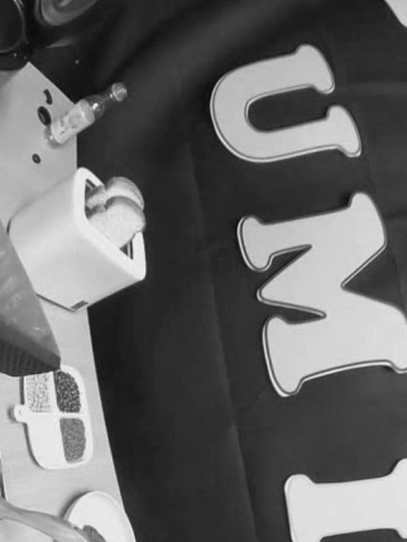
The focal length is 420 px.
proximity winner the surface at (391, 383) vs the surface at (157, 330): the surface at (391, 383)
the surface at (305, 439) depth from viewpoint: 69.2 centimeters
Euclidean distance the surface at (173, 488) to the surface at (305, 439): 32.5 centimeters
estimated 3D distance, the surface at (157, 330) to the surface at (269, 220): 32.7 centimeters
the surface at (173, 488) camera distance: 73.8 centimeters
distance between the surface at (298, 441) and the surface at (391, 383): 23.5 centimeters
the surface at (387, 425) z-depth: 65.9 centimeters
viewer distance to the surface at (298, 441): 69.4 centimeters
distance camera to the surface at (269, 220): 78.4 centimeters
